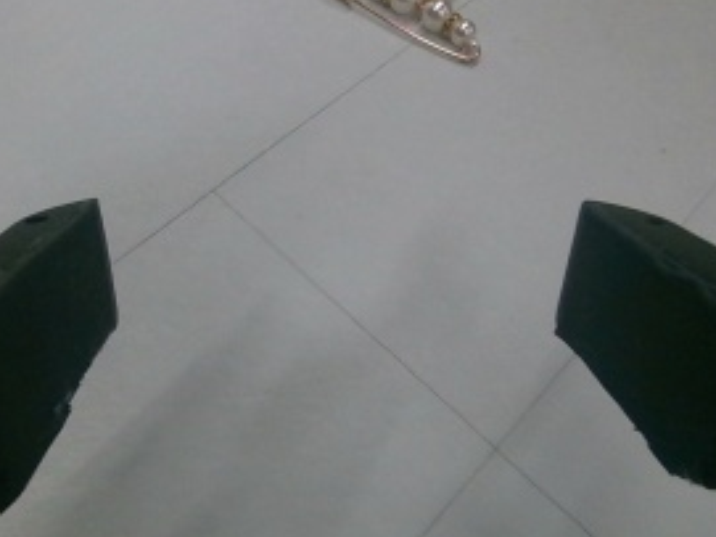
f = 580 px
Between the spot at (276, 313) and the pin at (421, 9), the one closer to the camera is the spot at (276, 313).
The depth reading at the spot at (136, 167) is 0.15 meters.
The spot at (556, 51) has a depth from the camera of 0.19 meters.
